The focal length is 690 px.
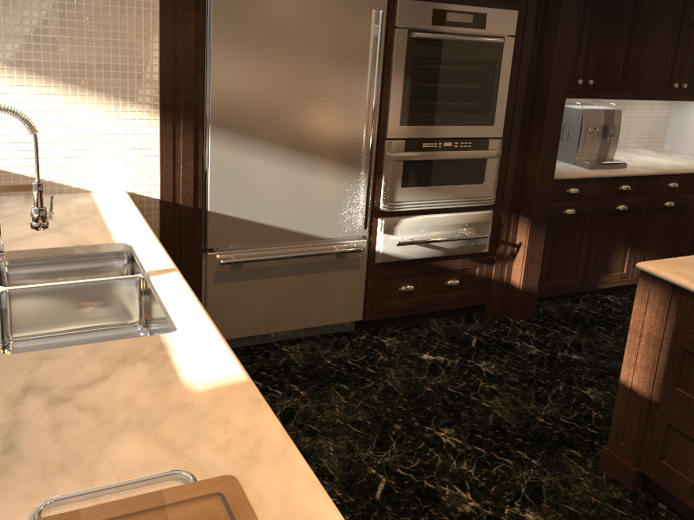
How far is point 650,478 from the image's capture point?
2789mm

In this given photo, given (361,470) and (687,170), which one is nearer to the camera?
(361,470)

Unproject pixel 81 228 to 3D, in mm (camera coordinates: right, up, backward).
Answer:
(-971, 116, -2551)

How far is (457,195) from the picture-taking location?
3876 millimetres

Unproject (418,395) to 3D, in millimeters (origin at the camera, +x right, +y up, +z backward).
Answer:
(344, -650, -3384)

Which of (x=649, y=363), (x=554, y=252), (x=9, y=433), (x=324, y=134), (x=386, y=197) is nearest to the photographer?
(x=9, y=433)

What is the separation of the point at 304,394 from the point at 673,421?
62.6 inches

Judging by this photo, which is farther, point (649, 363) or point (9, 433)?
point (649, 363)

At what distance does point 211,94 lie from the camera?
3115 mm

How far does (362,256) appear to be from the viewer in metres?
3.76

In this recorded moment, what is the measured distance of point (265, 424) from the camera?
1.44 metres

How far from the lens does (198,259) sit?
11.0 feet

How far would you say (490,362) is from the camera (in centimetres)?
375

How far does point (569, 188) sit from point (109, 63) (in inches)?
109

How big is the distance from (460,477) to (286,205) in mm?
1512

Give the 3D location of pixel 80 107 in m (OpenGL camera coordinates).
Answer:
(-1.13, 0.64, -2.90)

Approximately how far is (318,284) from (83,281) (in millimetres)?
1668

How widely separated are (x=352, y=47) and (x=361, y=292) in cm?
132

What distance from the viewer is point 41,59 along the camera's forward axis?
2774mm

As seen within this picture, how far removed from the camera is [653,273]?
8.42ft

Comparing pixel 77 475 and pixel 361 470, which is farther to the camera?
pixel 361 470

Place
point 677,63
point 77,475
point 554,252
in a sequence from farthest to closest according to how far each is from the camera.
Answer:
1. point 677,63
2. point 554,252
3. point 77,475

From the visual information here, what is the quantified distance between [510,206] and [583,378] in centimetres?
108
